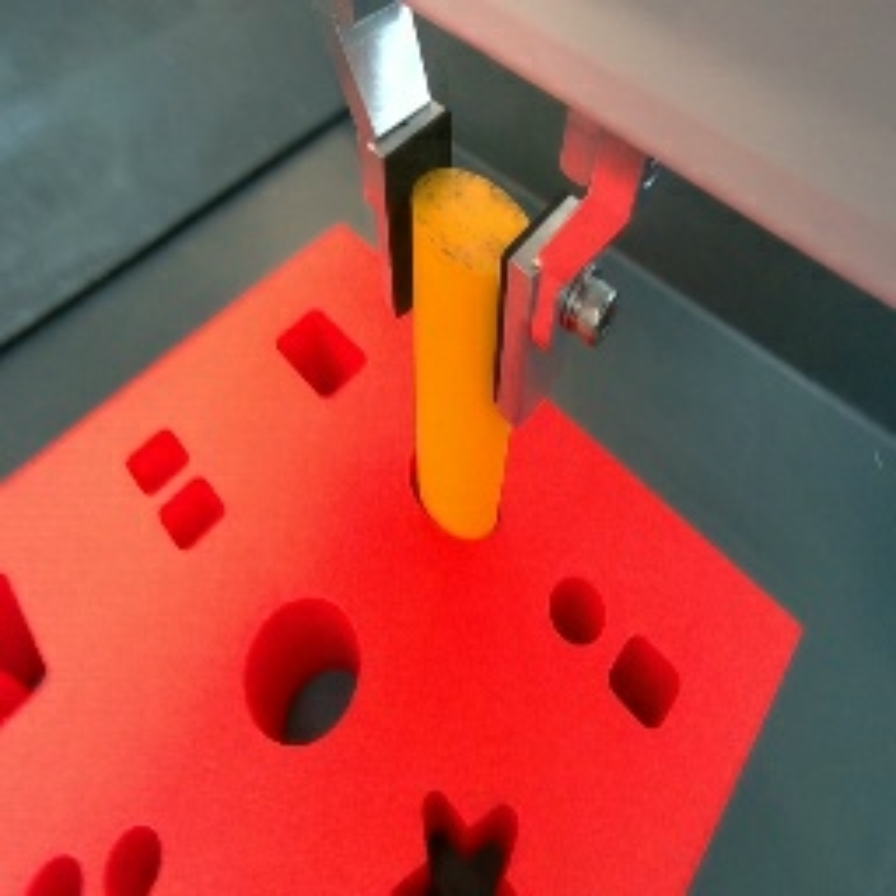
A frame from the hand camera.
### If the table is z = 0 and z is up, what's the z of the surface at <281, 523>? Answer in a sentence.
It's 5 centimetres up.

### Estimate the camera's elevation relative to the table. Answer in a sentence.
The camera is at 21 centimetres.

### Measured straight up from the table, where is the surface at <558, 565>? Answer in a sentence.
It's 5 centimetres up.

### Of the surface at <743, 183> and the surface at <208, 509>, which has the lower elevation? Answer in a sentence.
It's the surface at <208, 509>.

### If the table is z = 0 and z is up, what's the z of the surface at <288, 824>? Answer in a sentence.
It's 5 centimetres up.

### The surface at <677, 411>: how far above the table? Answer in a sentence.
It's 0 centimetres up.

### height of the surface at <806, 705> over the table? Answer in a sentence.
Its height is 0 centimetres.

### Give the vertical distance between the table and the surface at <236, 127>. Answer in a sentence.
Its height is 2 centimetres.

